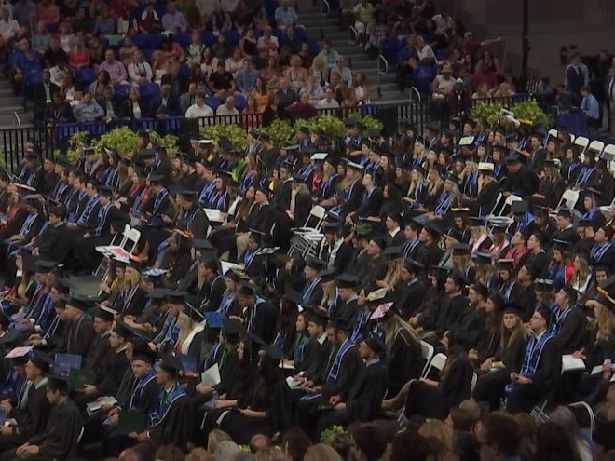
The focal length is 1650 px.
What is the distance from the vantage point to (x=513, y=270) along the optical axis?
55.0 feet

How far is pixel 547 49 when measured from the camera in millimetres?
34322

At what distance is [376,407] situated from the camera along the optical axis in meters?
14.1

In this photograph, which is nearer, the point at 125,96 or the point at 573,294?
the point at 573,294

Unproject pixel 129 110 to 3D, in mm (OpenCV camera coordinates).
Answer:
(-2816, -1897, 26123)

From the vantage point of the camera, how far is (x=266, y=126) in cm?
2589

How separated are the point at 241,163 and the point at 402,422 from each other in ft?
31.6

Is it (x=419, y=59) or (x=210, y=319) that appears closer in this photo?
(x=210, y=319)

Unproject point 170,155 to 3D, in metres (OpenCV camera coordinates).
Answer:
(-2.01, -1.10, 24.35)

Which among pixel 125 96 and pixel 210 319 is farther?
pixel 125 96

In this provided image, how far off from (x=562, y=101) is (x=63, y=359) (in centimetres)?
1472

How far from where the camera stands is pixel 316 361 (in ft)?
48.6

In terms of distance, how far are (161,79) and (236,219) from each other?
6.94 meters

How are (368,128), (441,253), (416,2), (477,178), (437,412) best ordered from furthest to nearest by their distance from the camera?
(416,2) → (368,128) → (477,178) → (441,253) → (437,412)

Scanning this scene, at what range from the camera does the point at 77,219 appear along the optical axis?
21.1 metres

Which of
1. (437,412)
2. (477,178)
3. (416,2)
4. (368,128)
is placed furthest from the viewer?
(416,2)

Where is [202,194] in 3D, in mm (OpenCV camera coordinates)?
(-1372, -476, 21658)

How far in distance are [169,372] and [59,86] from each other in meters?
13.6

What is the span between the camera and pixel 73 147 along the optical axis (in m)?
24.5

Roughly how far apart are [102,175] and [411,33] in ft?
32.1

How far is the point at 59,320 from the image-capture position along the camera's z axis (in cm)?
1651

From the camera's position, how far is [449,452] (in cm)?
891

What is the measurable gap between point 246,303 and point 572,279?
3480 mm
